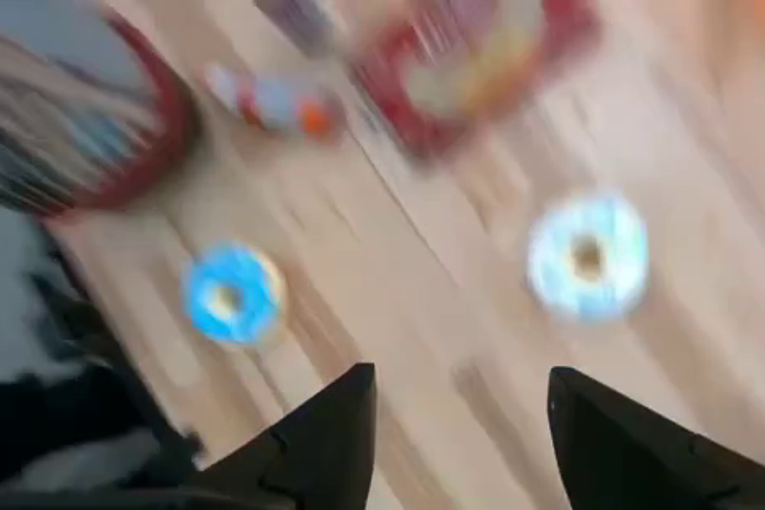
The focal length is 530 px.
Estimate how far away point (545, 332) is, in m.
0.394
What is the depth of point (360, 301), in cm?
42.4
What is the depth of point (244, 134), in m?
0.441
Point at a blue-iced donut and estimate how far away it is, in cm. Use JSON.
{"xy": [589, 244], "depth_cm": 36.1}
